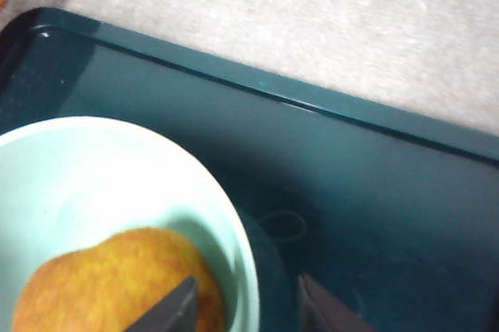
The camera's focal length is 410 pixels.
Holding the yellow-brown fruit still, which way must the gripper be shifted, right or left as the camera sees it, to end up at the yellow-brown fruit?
left
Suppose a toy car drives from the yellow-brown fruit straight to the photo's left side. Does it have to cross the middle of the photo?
no
